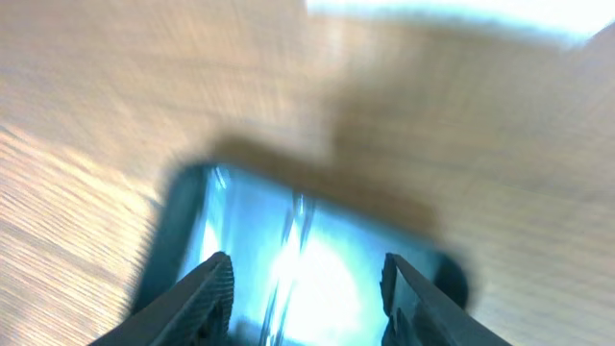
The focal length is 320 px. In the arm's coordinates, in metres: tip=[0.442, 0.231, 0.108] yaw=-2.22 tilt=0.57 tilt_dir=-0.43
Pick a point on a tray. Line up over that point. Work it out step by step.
Tray: pixel (184, 221)
Where the gripper would land: (332, 231)
Error right in the picture ~ -0.104 m
Error up in the picture ~ 0.004 m
Picture right, in the arm's axes = (cos(yaw), sin(yaw)) = (cos(-2.22), sin(-2.22)) = (-0.605, -0.797)
Picture up, in the arm's axes = (-sin(yaw), cos(yaw)) = (0.797, -0.605)
Move = error right * picture right + error up * picture up = -0.104 * (-0.605, -0.797) + 0.004 * (0.797, -0.605) = (0.066, 0.080) m
Target = tip + move = (0.442, 0.231) + (0.066, 0.080) = (0.508, 0.311) m
Length of the move = sqrt(0.066**2 + 0.080**2) = 0.104 m
Lined up already (within 0.02 m)? 0.104 >= 0.02, so no
